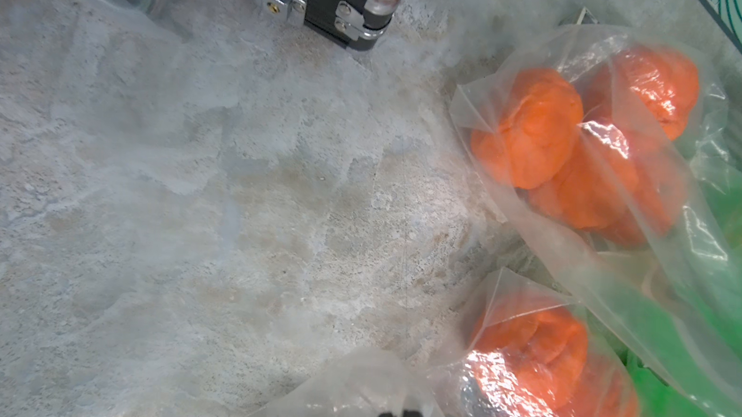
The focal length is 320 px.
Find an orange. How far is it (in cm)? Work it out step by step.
Location: (524, 153)
Edges: (504, 108), (567, 159)
Apparent size = √((567 − 504)² + (159 − 108)²) = 81 px
Actual size ≈ 4.8 cm
Distance = focal length × actual size ÷ apparent size = 320 × 4.8 ÷ 81 = 19.0 cm
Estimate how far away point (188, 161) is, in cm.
17.1
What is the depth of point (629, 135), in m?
0.187
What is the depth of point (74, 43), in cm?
15.2
